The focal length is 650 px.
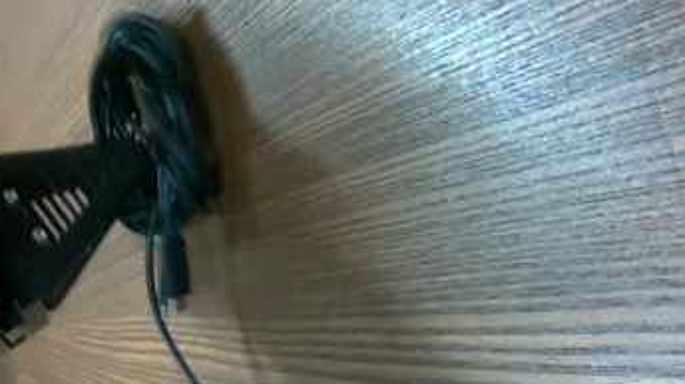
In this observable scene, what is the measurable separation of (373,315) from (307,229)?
38 millimetres

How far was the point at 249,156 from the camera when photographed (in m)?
0.24

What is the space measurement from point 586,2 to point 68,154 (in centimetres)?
21.7

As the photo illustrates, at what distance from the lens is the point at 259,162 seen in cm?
23.9

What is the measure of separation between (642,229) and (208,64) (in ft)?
0.56

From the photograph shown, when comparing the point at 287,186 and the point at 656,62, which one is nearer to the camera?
the point at 656,62

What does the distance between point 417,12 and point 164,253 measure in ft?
0.60

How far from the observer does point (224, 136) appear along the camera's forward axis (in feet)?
0.84

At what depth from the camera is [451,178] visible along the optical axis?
0.17m

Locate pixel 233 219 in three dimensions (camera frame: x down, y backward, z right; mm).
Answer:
(11, -263, -45)

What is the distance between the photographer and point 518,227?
0.16 metres

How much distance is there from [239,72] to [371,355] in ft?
0.36

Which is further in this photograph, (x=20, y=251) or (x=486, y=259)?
(x=20, y=251)

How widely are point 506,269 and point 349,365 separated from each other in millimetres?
81

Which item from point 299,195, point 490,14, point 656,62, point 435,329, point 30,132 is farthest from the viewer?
point 30,132

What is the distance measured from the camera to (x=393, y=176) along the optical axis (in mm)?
190

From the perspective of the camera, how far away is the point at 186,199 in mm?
267

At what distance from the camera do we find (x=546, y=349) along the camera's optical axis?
163 mm

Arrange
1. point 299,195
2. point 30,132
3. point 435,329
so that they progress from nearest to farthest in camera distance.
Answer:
point 435,329, point 299,195, point 30,132

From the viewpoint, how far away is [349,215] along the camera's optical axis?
207 mm

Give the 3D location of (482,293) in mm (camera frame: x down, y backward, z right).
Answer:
(27, -174, 37)

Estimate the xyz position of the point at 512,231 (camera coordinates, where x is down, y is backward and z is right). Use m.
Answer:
(0.010, -0.163, 0.041)

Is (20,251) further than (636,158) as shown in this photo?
Yes
